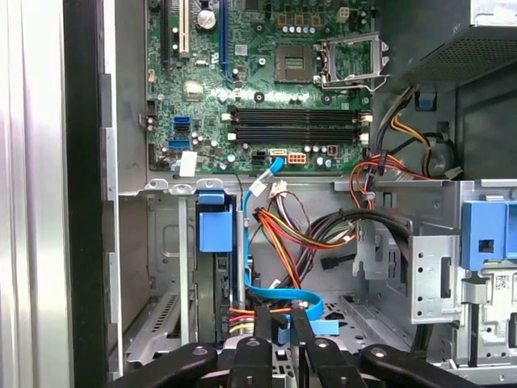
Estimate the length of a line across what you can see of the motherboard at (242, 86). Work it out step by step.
Actual size ~ 23.4 cm
Edges: (148, 86), (367, 87)
Size in pixels = sqrt((367 - 148)**2 + (87 - 86)**2) = 219 px
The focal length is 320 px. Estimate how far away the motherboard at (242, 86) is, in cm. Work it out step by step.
Distance from the camera = focal length * actual size / size in pixels = 320 * 23.4 / 219 = 34.2 cm
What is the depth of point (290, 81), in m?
0.347
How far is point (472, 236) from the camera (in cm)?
20.7
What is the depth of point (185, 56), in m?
0.335
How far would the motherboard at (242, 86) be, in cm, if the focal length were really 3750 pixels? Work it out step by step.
Distance from the camera = focal length * actual size / size in pixels = 3750 * 23.4 / 219 = 400.7 cm
